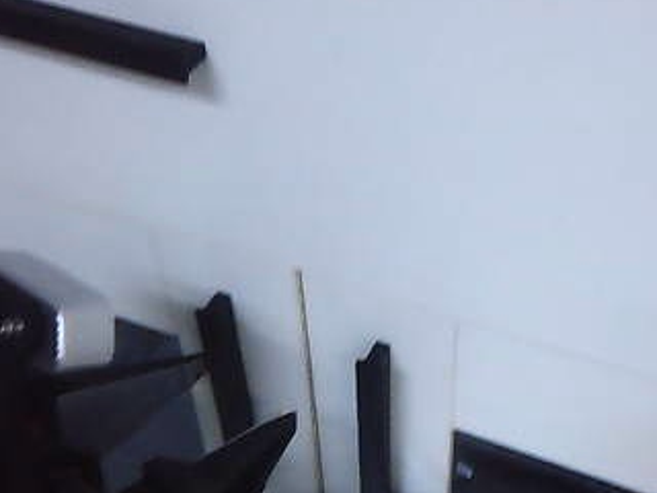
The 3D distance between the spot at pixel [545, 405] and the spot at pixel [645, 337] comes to 65 millimeters.
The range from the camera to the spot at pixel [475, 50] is 277 millimeters.
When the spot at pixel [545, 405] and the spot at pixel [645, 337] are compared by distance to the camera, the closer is the spot at pixel [645, 337].
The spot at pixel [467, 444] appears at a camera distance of 413 millimeters.
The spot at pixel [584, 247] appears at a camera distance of 307 millimeters.
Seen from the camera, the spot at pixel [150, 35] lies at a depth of 329 millimeters.
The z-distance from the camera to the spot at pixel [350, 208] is 348 millimeters.
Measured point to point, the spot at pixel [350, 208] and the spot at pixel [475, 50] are 91 millimeters apart.
